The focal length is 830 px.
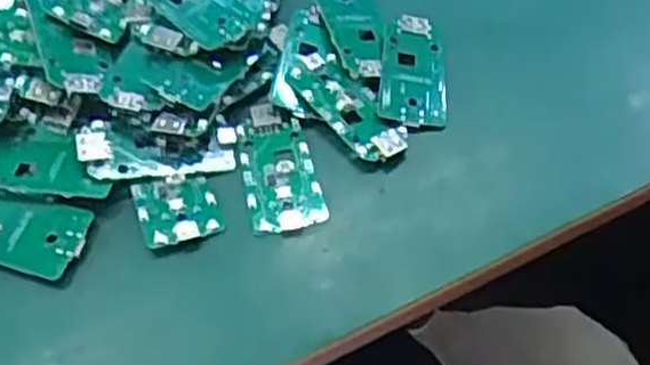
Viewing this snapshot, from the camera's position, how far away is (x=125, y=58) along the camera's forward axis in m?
0.38

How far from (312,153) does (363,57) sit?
5.6 cm

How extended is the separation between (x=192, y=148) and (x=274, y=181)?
0.04m

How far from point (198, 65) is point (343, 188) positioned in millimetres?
84

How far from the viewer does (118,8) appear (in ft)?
1.32

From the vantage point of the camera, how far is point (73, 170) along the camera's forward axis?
359mm

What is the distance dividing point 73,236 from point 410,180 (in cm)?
14.3

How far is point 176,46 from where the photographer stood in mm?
375

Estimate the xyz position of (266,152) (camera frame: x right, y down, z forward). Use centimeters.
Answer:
(-2.5, -1.4, 37.4)

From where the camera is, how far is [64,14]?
38.8cm

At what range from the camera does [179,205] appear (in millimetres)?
358

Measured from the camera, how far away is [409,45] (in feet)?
1.31

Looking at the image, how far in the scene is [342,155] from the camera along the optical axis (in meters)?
0.38

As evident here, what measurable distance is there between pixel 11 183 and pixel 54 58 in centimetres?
5.8

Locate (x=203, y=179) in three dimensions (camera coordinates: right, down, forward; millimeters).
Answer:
(-51, -1, 366)

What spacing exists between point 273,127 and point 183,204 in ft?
0.18

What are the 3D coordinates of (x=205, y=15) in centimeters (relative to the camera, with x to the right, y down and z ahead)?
(-5.4, -7.6, 38.4)

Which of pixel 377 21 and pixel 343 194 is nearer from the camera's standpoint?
pixel 343 194

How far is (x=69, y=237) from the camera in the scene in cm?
35.0
